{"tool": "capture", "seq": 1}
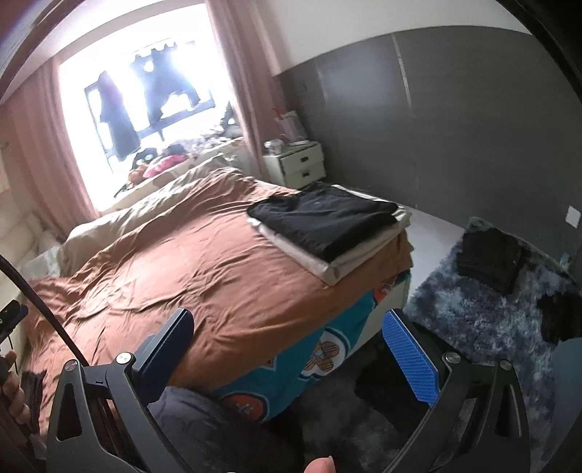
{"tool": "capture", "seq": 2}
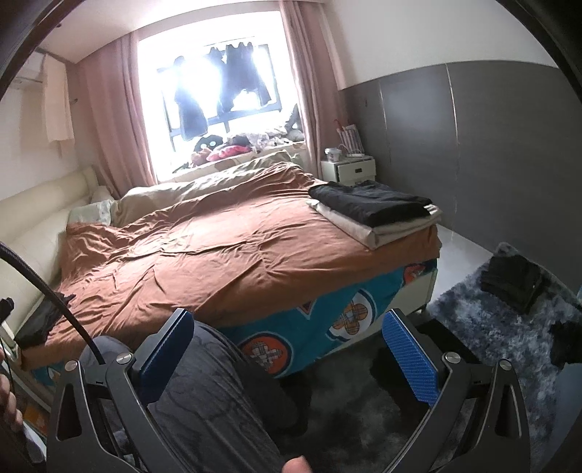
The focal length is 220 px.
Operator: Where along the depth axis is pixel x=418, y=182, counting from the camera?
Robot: 160.5 centimeters
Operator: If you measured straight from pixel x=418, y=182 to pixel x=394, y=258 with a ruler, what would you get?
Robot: 141.1 centimeters
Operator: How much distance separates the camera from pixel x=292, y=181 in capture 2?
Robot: 124.9 centimeters
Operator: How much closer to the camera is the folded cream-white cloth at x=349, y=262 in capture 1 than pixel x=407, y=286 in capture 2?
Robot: 16.7 centimeters
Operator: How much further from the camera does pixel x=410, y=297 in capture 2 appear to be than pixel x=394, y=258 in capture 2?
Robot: 9.8 centimeters
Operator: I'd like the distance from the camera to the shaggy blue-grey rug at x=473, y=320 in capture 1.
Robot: 59.9 centimeters
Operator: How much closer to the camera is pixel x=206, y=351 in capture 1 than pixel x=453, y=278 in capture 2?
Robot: 50.1 centimeters
